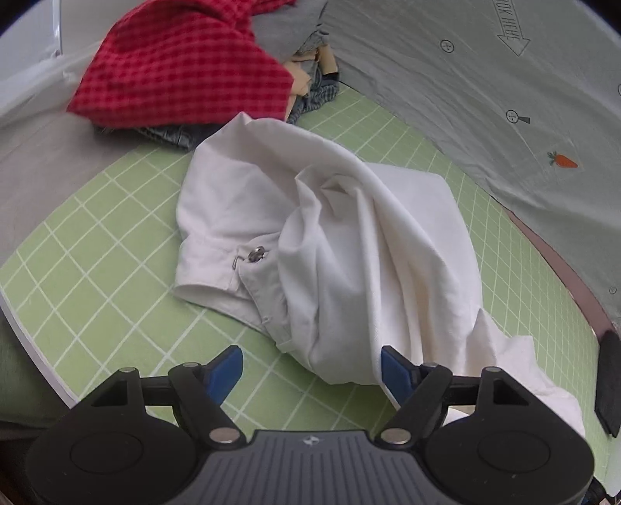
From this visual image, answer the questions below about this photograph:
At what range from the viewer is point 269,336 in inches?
9.88

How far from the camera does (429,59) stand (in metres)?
0.431

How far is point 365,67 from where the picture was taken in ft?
1.662

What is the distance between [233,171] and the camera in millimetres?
279

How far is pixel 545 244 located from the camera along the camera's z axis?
0.528m

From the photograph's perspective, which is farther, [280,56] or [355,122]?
[355,122]

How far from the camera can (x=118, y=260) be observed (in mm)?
231

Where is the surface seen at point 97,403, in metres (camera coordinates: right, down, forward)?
(-0.066, 0.038, 0.063)

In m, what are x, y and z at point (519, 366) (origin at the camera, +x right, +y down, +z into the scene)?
(0.274, 0.115, 0.293)

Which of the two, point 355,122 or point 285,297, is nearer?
point 285,297

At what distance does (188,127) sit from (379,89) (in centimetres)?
44.3

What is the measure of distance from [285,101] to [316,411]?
0.341 metres

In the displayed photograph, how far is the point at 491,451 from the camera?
46mm

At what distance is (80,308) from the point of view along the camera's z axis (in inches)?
7.82

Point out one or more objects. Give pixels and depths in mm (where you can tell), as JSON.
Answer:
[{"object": "red checked cloth", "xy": [183, 66], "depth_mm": 225}, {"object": "trousers", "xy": [330, 241]}]

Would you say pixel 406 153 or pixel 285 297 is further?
pixel 406 153

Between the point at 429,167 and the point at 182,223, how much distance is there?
17.70 inches

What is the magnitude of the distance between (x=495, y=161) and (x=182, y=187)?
23.81 inches
